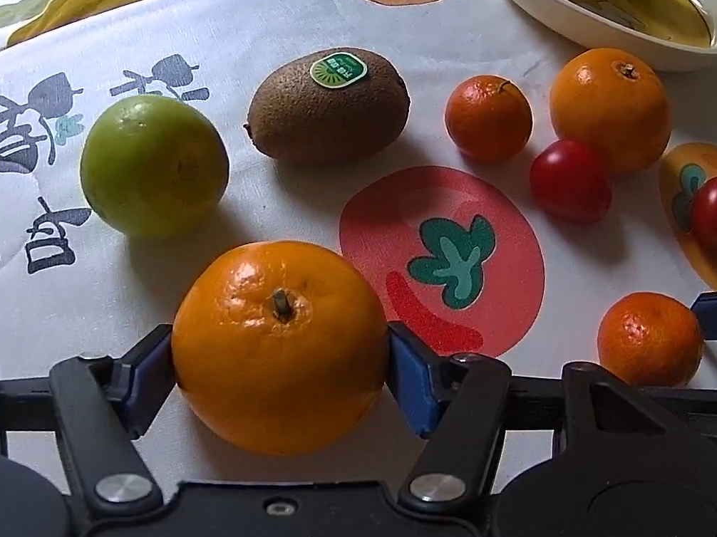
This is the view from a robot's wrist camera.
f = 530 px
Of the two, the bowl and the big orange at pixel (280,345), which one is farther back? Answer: the bowl
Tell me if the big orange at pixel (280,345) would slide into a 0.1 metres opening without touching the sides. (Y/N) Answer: Y
